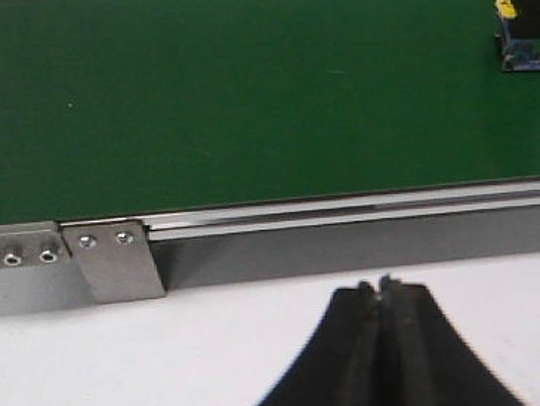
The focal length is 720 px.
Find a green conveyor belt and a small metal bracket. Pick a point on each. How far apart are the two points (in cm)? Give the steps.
Green conveyor belt: pixel (126, 104), depth ≈ 36.0 cm
Small metal bracket: pixel (113, 255), depth ≈ 33.5 cm
Gap across the image ≈ 7.2 cm
Depth gap = 36.0 − 33.5 = 2.5 cm
Distance = √(gap across the image² + depth gap²) = √(7.2² + 2.5²) = 7.6 cm
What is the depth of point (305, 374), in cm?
8.9
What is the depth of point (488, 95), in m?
0.375
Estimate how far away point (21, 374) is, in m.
0.345
